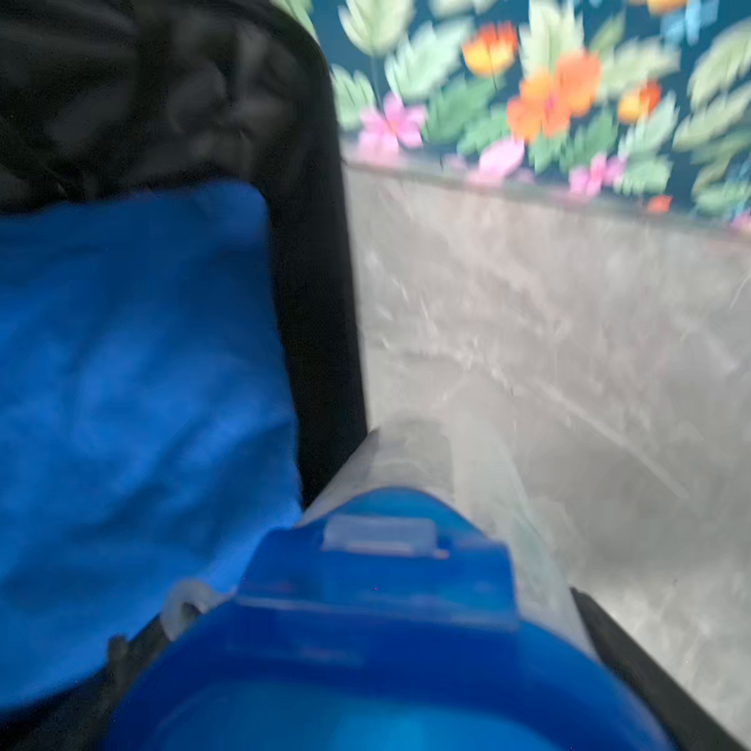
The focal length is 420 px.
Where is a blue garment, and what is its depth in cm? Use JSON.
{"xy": [52, 429], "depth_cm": 20.7}
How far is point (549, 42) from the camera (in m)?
0.310
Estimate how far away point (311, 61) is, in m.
0.249
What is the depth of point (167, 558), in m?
0.201
